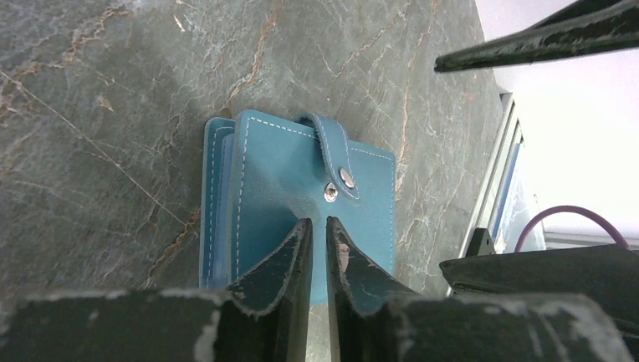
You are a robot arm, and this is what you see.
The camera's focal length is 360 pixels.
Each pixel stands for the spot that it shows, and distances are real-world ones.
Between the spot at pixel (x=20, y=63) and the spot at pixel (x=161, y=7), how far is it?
Approximately 1.8 in.
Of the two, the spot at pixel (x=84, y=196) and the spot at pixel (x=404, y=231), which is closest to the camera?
The spot at pixel (x=84, y=196).
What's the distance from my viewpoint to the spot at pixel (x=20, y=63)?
Approximately 3.7 in.
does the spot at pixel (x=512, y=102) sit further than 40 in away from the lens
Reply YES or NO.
NO.
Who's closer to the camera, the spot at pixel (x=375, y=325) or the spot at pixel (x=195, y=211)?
The spot at pixel (x=375, y=325).
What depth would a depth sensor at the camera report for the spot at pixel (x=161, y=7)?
Approximately 4.8 in.
